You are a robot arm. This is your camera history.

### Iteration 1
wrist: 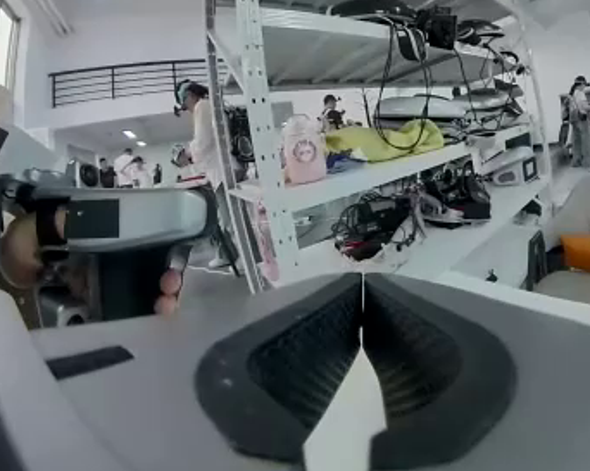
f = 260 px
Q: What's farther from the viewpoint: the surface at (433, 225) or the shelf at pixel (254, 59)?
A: the surface at (433, 225)
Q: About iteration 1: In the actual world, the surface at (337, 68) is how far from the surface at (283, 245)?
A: 79.4 centimeters
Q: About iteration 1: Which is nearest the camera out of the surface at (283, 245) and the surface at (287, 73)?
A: the surface at (283, 245)

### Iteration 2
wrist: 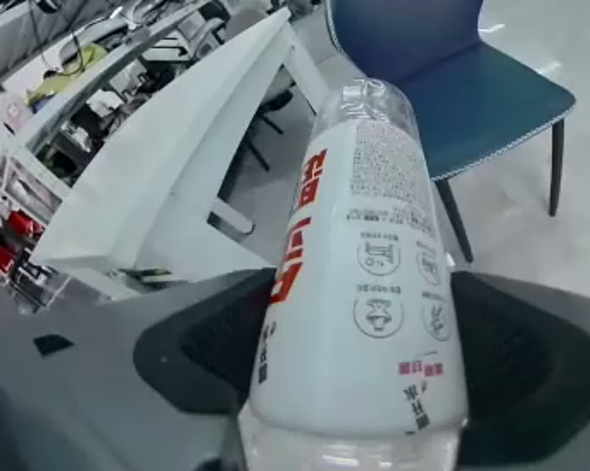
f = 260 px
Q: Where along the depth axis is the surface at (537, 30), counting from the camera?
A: 72.1 centimeters
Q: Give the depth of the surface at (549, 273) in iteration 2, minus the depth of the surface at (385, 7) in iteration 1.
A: -9.4 centimeters
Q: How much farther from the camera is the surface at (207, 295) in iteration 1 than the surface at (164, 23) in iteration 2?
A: 75.5 centimeters
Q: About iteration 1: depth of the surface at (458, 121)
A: 86.1 centimeters
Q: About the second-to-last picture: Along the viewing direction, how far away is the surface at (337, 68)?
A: 91.1 centimeters
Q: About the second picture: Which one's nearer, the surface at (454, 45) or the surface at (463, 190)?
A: the surface at (454, 45)
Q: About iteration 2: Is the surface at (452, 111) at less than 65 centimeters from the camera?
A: yes
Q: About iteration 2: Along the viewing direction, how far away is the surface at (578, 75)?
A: 53.9 centimeters
